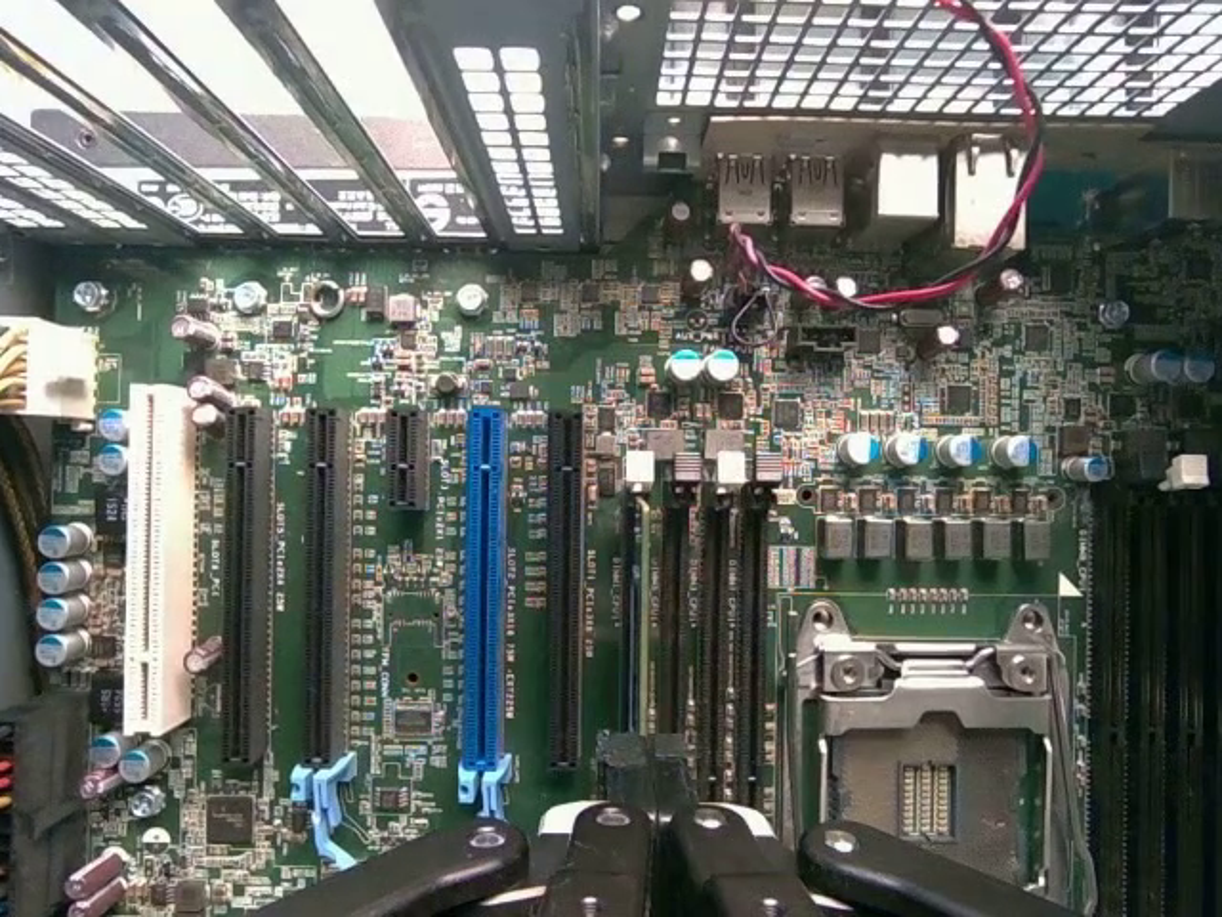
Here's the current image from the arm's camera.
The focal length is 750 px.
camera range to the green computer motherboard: 198 mm.
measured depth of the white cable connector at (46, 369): 180 mm.
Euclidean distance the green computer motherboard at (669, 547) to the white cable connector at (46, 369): 159 mm.
